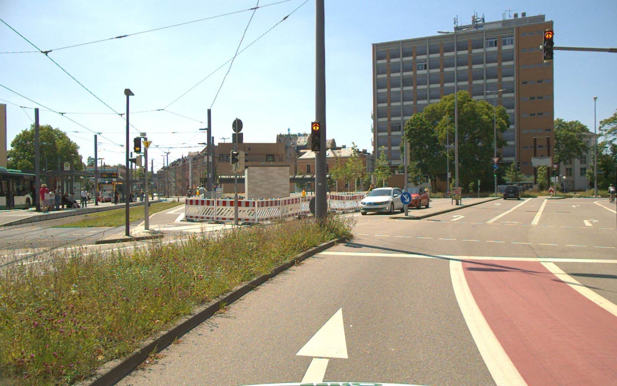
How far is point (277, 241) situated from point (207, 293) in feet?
13.9

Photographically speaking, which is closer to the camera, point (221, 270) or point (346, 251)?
point (221, 270)

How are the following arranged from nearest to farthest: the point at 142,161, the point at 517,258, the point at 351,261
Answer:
the point at 351,261, the point at 517,258, the point at 142,161

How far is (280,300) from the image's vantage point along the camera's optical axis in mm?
7083

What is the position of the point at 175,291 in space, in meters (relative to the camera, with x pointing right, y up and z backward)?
(-1.60, -1.12, -6.02)

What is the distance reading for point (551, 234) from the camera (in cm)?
1714

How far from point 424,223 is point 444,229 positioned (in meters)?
3.15

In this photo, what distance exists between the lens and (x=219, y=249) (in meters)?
9.63

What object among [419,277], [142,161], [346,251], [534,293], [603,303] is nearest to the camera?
[603,303]

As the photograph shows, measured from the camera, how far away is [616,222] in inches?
898

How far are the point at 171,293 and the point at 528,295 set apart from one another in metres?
5.12

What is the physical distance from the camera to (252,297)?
7.29 meters

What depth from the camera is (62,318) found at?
4267mm

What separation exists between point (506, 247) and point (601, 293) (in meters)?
5.91

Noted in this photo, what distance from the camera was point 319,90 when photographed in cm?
1511

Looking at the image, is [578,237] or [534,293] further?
[578,237]

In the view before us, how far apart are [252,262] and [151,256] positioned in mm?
2097

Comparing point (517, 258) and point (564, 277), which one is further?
point (517, 258)

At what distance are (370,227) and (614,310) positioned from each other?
13102 mm

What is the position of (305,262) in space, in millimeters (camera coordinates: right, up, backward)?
(-167, -1416, -10630)

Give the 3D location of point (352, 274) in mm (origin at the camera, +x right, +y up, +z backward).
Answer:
(700, -1450, -9305)

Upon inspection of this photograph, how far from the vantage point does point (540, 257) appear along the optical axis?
38.5ft

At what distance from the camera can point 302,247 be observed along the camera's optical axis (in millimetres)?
11752
